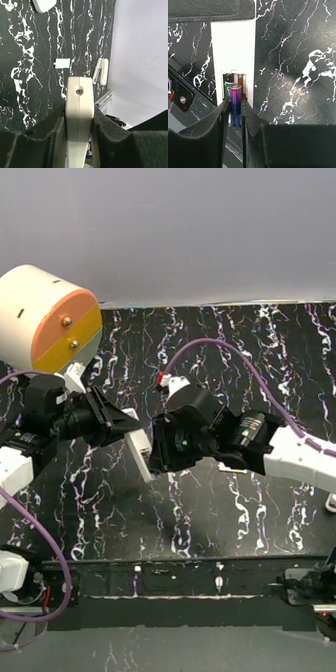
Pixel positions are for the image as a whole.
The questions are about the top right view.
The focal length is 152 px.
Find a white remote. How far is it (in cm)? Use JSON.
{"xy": [233, 45], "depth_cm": 12.2}
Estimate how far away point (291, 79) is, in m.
0.279
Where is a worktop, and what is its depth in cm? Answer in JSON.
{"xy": [310, 52], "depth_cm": 25.7}
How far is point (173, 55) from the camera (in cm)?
40.5
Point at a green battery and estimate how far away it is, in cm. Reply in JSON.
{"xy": [227, 91], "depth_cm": 14.0}
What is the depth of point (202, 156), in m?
0.065
